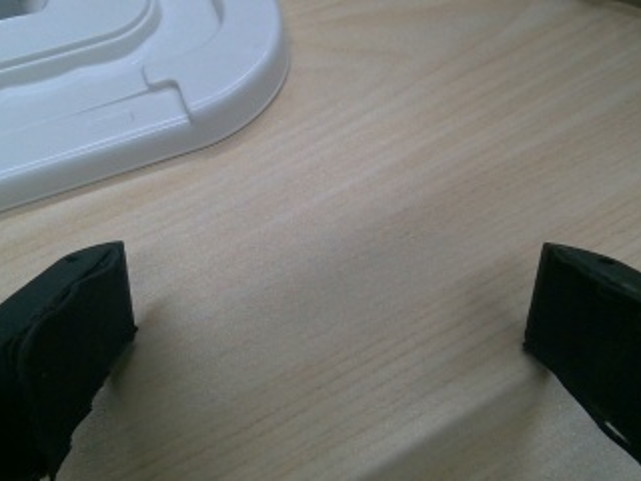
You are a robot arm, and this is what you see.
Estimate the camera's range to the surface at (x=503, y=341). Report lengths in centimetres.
10.1 centimetres.
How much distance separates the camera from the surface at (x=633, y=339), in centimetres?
7.0 centimetres.
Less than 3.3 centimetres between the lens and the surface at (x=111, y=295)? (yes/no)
No.
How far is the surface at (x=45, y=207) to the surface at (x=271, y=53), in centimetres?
7.4 centimetres.
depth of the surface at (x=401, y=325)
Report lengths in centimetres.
10.1 centimetres.
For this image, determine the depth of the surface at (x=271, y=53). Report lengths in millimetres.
121 millimetres.
